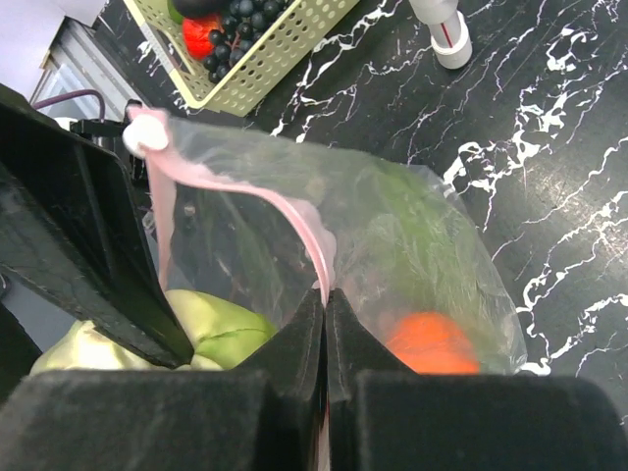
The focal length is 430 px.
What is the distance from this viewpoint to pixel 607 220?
0.369 metres

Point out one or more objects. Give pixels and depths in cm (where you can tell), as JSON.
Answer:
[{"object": "clear zip-top bag", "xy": [424, 225]}, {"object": "pale green slatted basket", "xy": [291, 54], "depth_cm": 48.8}, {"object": "pink zipper", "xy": [242, 191]}, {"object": "orange ball", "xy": [429, 344]}]

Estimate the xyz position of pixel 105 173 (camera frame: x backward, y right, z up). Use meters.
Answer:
(-0.152, -0.073, 0.022)

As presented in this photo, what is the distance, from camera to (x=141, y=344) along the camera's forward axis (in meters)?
0.130

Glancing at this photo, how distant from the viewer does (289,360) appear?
84 millimetres

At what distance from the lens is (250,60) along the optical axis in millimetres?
456

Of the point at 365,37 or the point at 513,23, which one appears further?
the point at 365,37

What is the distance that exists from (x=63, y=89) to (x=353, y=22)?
50.9 cm

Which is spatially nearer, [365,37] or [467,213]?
[467,213]

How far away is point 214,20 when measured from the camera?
510mm

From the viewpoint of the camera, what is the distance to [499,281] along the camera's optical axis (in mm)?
407

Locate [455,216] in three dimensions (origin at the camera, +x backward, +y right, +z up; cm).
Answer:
(-42.0, 14.2, 1.9)

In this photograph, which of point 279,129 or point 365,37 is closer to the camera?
point 365,37

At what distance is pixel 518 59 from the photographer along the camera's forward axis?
403 millimetres

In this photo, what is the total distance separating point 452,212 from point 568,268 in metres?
0.117

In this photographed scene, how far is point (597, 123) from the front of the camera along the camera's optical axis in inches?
14.70

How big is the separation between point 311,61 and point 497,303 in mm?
340

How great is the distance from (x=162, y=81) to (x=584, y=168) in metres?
0.540
